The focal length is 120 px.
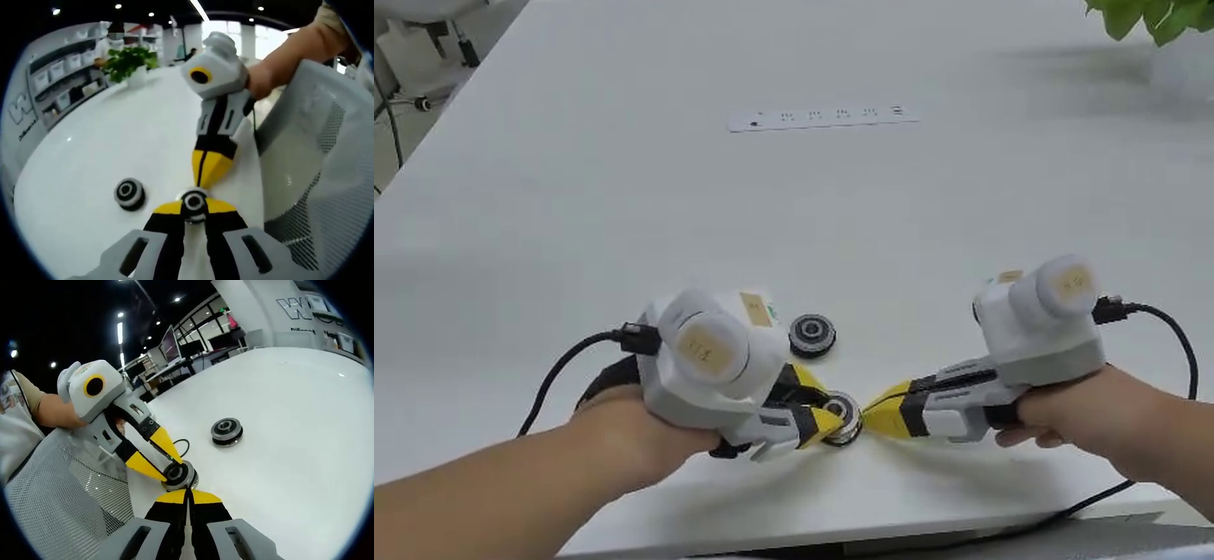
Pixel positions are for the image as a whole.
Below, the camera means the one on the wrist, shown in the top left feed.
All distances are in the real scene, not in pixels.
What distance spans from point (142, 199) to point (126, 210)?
30 mm

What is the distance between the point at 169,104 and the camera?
0.368 meters

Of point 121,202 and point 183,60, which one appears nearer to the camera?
point 121,202

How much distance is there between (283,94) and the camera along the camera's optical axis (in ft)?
0.560

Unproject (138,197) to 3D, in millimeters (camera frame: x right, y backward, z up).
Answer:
(-64, -129, -65)

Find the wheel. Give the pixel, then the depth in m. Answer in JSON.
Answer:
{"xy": [194, 204], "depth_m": 0.122}

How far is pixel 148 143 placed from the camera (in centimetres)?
23.1

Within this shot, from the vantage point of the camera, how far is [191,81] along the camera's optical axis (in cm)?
14.8

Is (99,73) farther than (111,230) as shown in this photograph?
Yes

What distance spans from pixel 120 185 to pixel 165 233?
11.7 cm

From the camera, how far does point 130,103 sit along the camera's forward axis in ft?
1.427

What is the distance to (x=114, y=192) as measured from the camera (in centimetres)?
13.2

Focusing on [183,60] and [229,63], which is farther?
[183,60]

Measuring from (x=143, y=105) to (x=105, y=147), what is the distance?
212 millimetres

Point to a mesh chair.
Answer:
[309, 175]

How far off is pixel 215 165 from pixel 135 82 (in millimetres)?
740

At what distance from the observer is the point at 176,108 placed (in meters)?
0.337

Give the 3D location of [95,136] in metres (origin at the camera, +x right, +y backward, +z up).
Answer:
(-0.275, -0.278, 0.020)

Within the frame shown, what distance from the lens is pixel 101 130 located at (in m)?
0.298
